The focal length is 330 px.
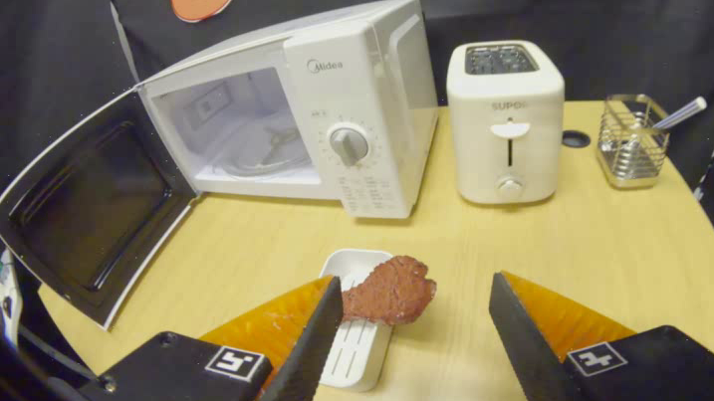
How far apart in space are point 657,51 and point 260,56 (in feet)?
2.534

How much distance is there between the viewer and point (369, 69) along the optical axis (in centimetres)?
25.0

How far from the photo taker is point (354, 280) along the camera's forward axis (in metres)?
0.307

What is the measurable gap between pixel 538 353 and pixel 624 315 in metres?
0.230

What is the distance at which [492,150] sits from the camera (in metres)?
0.312

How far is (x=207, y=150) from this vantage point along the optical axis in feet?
1.776

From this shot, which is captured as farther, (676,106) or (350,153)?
(676,106)

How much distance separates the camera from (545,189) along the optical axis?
0.326 metres

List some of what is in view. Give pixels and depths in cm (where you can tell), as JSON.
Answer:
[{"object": "reddish-brown chicken drumstick", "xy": [388, 292], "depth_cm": 21.8}, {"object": "white microwave oven", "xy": [349, 108], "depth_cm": 28.2}, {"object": "wooden bench", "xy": [607, 239], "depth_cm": 27.0}, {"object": "wire utensil holder", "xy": [631, 141]}, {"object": "white toaster", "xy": [505, 121], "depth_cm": 28.1}, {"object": "small white ribbed dish", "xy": [356, 348], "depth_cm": 22.9}]

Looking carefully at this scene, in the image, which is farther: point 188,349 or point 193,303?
point 193,303

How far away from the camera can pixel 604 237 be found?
274 mm

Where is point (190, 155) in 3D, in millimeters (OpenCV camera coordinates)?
(-294, -77, 505)

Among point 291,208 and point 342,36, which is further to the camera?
point 291,208

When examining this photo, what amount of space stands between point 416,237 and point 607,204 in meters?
0.243

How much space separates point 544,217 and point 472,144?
0.132 metres

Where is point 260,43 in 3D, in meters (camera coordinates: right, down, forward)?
(-0.107, -0.179, 0.287)

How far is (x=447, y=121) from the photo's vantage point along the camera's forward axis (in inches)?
21.78

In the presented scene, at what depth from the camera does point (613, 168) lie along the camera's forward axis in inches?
12.11
